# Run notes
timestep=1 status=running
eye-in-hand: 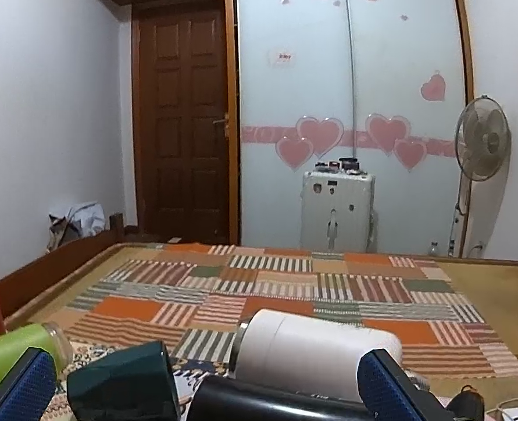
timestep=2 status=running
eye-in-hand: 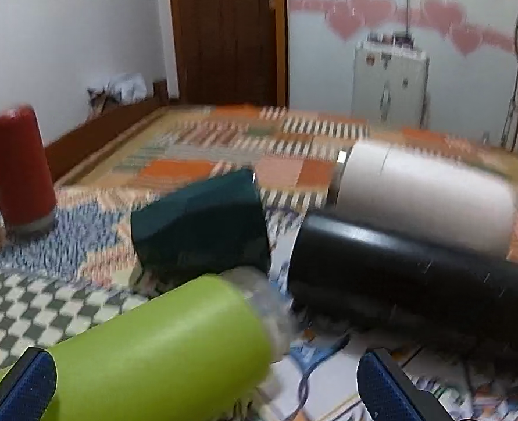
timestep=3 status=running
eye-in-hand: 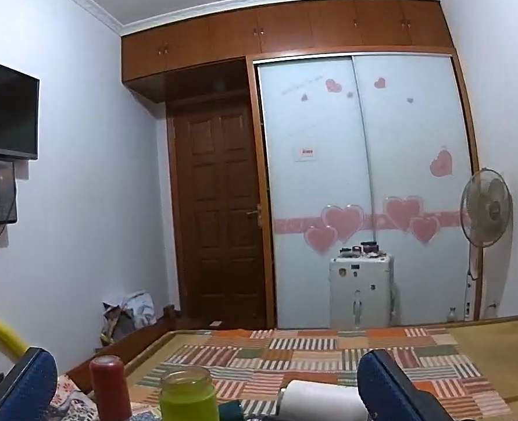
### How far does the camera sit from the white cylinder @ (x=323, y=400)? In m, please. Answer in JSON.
{"result_m": 0.45}

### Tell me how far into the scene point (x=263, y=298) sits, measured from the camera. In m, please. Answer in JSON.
{"result_m": 2.97}

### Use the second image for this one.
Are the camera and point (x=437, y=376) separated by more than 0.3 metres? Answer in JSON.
{"result": false}

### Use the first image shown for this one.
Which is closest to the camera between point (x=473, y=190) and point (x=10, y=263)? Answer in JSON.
{"result": "point (x=10, y=263)"}

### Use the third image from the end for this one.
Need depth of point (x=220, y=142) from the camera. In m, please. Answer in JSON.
{"result_m": 2.72}

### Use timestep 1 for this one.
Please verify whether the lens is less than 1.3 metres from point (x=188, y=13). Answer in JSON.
{"result": false}

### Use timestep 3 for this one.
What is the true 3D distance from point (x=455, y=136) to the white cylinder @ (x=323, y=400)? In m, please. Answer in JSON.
{"result_m": 2.30}

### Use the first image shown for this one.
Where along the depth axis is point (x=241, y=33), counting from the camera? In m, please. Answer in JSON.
{"result_m": 2.04}

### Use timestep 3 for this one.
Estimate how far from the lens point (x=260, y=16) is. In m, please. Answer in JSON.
{"result_m": 2.40}

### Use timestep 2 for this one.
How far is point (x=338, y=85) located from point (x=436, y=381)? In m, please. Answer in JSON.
{"result_m": 2.04}

